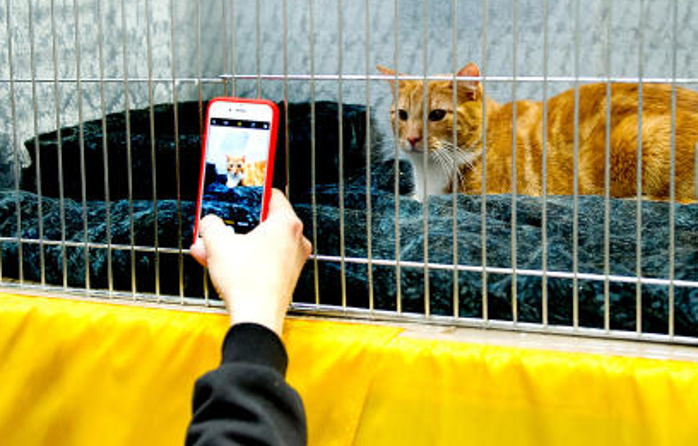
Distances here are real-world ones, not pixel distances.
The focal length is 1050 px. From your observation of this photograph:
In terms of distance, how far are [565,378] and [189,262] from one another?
57 cm

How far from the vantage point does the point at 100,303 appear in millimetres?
1400

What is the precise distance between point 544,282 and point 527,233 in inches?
10.6

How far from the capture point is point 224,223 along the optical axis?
1236 mm

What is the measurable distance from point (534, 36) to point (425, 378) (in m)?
1.88

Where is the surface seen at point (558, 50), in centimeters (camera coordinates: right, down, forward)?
(58, -48, 285)

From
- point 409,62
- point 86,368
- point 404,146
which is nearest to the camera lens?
point 86,368

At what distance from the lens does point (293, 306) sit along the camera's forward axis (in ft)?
4.49

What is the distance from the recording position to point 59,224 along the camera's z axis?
1.59 meters

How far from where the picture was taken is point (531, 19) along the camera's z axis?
9.54ft

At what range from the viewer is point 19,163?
1.73 meters

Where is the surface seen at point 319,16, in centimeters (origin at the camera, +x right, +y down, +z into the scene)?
(-9, -60, 301)

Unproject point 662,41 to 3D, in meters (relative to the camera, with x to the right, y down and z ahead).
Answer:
(0.88, -0.51, 2.88)

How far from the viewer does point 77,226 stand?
1572 mm

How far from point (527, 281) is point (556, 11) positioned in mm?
1769

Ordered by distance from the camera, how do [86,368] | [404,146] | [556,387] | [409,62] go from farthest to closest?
[409,62] > [404,146] > [86,368] > [556,387]

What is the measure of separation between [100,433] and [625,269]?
71 cm

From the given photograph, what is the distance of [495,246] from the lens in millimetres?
1463

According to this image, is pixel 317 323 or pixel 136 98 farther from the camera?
pixel 136 98

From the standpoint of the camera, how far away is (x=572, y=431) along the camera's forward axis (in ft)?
3.69

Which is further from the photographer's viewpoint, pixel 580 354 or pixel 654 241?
pixel 654 241

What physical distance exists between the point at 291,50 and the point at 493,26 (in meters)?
0.61

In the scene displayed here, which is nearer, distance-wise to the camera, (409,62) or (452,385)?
(452,385)
